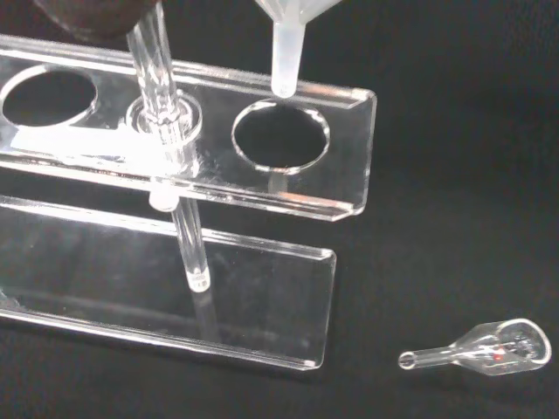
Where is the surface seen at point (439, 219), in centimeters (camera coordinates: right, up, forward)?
(13.3, -0.8, 45.0)

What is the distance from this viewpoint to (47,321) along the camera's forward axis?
387 millimetres

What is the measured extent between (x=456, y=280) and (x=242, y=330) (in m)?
0.171

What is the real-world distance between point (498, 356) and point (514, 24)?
1.223ft

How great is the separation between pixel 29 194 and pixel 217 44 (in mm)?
243

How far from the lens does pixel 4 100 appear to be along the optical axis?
264 mm

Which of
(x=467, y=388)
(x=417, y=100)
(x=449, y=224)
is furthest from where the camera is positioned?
(x=417, y=100)

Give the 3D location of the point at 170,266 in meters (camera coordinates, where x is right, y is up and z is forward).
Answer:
(-0.086, -0.044, 0.413)

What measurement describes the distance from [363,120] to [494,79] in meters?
0.348

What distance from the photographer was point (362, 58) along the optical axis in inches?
21.94

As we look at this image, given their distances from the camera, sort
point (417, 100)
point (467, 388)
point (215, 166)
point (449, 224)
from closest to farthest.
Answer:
point (215, 166) → point (467, 388) → point (449, 224) → point (417, 100)

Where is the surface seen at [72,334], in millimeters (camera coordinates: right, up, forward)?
(-148, -89, 382)

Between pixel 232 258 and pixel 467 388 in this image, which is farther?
pixel 232 258

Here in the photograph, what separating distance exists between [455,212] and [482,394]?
0.151 m

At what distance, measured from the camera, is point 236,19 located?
583mm

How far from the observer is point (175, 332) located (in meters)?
0.385

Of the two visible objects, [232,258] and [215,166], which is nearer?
[215,166]

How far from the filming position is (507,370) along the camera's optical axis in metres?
0.374

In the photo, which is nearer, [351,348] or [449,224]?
[351,348]

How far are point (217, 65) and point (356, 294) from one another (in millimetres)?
280

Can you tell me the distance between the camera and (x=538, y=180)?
47.9 cm

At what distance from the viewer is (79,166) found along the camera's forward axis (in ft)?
0.787

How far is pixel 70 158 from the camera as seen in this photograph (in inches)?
9.50
